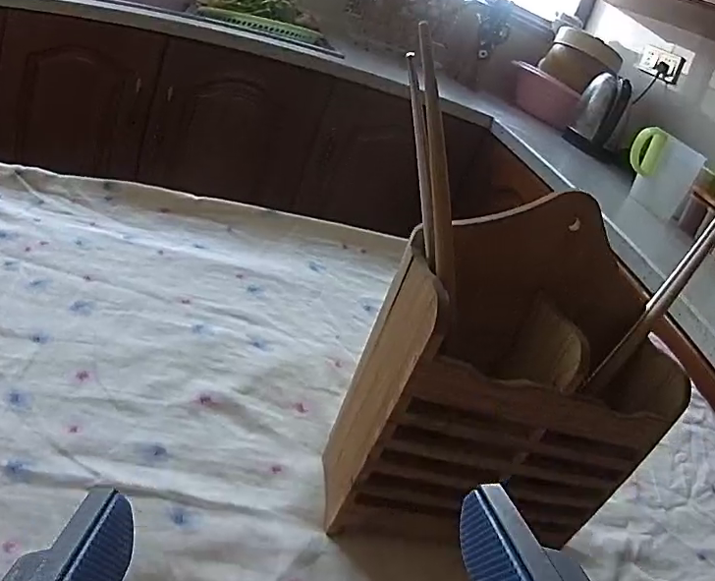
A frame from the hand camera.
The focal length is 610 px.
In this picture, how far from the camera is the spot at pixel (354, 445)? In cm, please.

28.3 centimeters

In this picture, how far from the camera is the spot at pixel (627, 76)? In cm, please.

166.3 centimeters

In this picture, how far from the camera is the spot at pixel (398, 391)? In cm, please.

24.2 centimeters

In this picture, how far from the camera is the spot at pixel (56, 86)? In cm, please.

110.0 centimeters

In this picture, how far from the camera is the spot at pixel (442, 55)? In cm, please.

159.8 centimeters

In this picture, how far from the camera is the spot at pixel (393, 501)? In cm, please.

27.6 centimeters

